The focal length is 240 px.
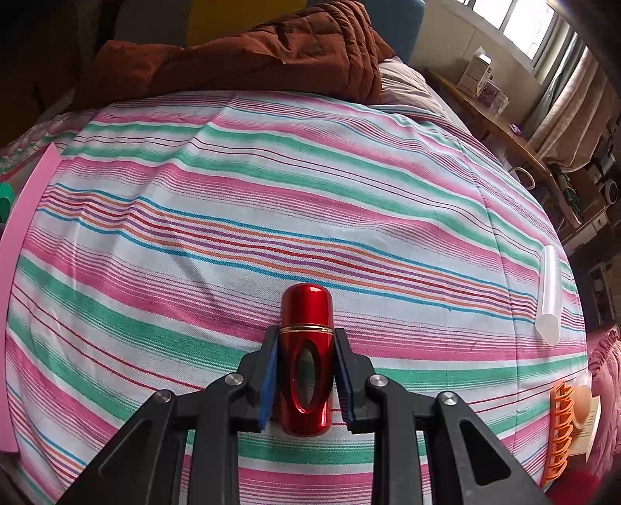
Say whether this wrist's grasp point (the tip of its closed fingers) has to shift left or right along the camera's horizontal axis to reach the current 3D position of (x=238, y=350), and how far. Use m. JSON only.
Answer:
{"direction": "left", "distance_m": 0.034}

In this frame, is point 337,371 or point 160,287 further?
point 160,287

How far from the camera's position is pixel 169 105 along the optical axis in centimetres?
19.3

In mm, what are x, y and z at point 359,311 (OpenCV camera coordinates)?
(31, 23, 133)

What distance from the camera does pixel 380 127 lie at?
232 millimetres

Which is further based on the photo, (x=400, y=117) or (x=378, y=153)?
(x=400, y=117)

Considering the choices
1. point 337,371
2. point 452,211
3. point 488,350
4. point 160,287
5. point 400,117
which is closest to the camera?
point 337,371

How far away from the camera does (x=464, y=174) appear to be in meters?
0.236

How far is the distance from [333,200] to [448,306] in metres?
0.114

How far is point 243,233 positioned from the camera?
141mm

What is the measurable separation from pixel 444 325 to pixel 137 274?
0.197 m

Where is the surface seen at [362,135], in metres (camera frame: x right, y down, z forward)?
(0.060, -0.142, 0.215)

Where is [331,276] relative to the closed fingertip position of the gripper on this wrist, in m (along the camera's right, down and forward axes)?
(0.014, -0.034, 0.010)

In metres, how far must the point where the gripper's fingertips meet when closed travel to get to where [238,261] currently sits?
0.058

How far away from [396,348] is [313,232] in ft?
0.289

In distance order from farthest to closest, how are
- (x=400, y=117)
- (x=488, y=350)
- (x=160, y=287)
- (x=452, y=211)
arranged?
(x=400, y=117)
(x=452, y=211)
(x=488, y=350)
(x=160, y=287)

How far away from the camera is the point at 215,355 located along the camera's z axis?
0.351 feet

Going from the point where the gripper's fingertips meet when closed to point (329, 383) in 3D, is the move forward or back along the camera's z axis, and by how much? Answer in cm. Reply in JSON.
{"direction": "back", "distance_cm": 3.2}

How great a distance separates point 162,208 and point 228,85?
0.662 feet

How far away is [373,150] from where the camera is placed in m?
0.209

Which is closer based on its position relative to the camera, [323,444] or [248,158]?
[323,444]

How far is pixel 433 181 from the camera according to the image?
20.9 centimetres

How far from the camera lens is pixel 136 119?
0.175m

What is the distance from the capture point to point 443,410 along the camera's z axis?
58mm

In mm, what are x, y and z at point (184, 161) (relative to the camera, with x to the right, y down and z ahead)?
(-95, -87, 157)

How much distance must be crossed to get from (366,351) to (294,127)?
20.2 cm
